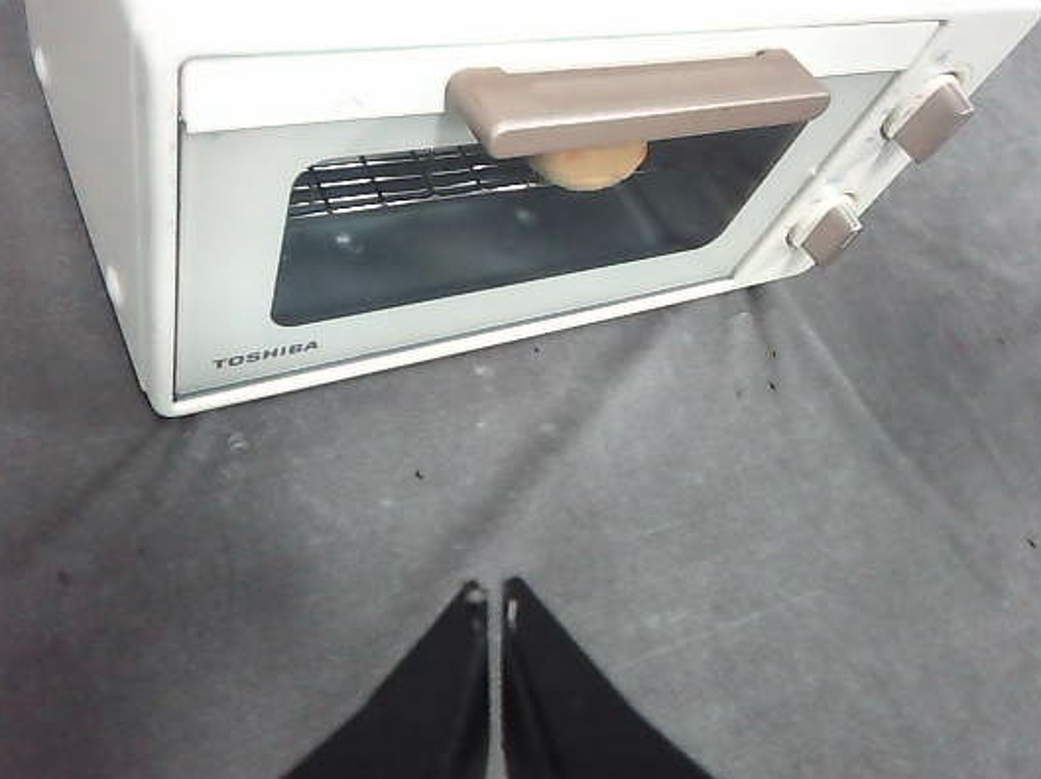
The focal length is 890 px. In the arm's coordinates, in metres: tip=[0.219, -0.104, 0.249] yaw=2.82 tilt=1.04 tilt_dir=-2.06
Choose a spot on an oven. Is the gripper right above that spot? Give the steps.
Oven: at (502, 138)
Where the gripper would land: below the image
Offset right in the image ~ 0.011 m
Offset up in the image ~ 0.148 m
Image right, in the arm's axes = (cos(yaw), sin(yaw)) = (cos(2.82), sin(2.82)) = (-0.949, 0.316)
Image up, in the arm's axes = (-sin(yaw), cos(yaw)) = (-0.316, -0.949)
Move = offset right * image right + offset up * image up = 0.011 * (-0.949, 0.316) + 0.148 * (-0.316, -0.949) = (-0.057, -0.137) m
Target = tip + move = (0.219, -0.104) + (-0.057, -0.137) = (0.162, -0.241) m
Distance to move = sqrt((-0.057)**2 + (-0.137)**2) = 0.148 m
Lined up (within 0.02 m)? 0.148 >= 0.02, so no
